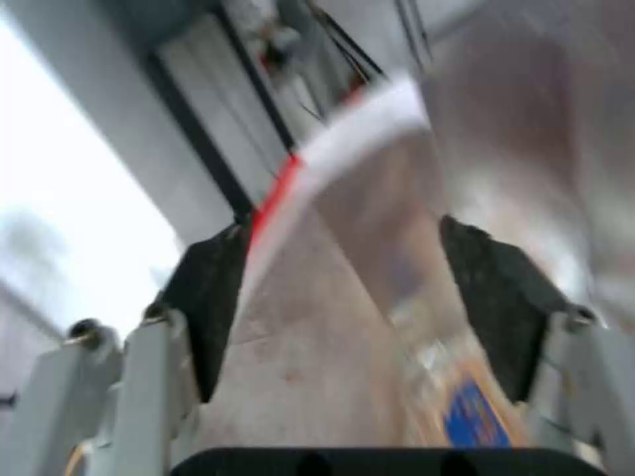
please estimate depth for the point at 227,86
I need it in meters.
roughly 1.035 meters
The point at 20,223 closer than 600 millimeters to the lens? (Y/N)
N
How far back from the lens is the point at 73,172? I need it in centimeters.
roughly 71.4 centimeters
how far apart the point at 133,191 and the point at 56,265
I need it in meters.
roughly 0.330 meters
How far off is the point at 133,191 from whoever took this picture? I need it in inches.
roughly 28.3 inches
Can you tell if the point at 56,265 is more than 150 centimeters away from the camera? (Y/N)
N
